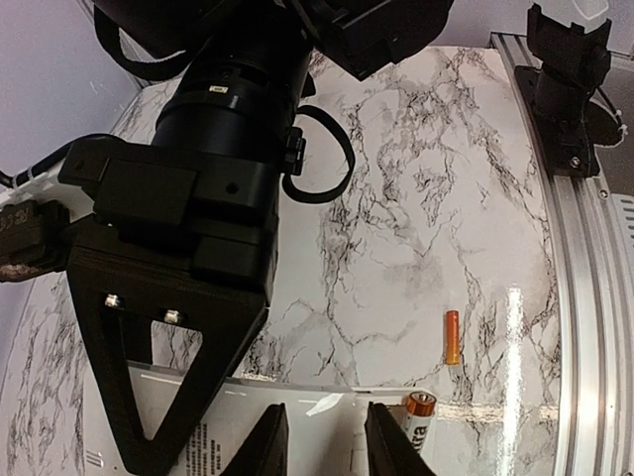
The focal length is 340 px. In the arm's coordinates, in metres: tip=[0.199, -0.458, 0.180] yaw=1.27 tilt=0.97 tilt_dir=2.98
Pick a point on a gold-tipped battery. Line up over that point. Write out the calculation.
Gold-tipped battery: at (417, 411)
Going straight down, the gripper lands at: (334, 419)
Gap right in the picture ~ 0.029 m
Gap up in the picture ~ 0.001 m
Picture right, in the arm's axes = (cos(yaw), sin(yaw)) = (cos(1.27), sin(1.27)) = (0.296, 0.955)
Picture up, in the arm's axes = (-sin(yaw), cos(yaw)) = (-0.955, 0.296)
Move = gap right * picture right + gap up * picture up = 0.029 * (0.296, 0.955) + 0.001 * (-0.955, 0.296) = (0.008, 0.028) m
New position = tip + move = (0.199, -0.458) + (0.008, 0.028) = (0.207, -0.430) m
Length of the move = sqrt(0.008**2 + 0.028**2) = 0.029 m
Already lined up (within 0.02 m)? 0.029 >= 0.02, so no
